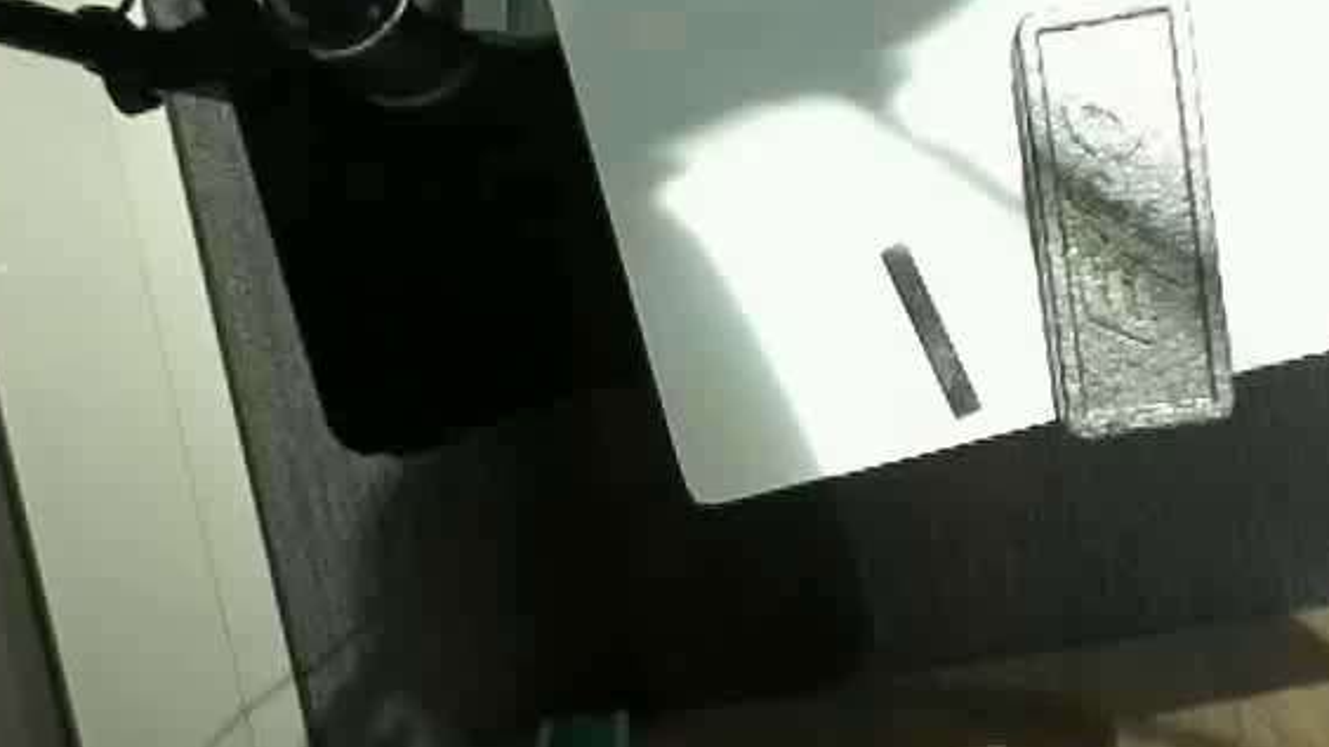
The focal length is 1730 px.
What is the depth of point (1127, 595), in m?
1.329
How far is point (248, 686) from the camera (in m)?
1.539
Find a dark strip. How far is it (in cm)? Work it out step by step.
Position in the image: (934, 331)
Edges: (893, 249), (969, 413)
Size in pixels = sqrt((969 - 893)^2 + (413 - 249)^2) = 181 px
Actual size ≈ 5.8 cm
Depth = focal length * actual size / size in pixels = 1730 * 5.8 / 181 = 55.4 cm
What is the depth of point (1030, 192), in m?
0.532
